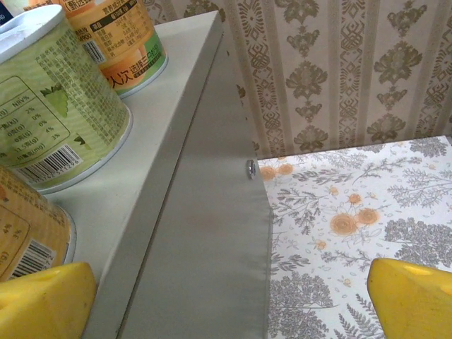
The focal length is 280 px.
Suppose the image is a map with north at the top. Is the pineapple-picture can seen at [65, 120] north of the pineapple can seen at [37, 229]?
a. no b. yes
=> b. yes
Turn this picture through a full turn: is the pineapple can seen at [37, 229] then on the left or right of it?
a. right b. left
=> b. left
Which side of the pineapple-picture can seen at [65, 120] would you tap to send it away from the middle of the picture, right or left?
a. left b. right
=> b. right
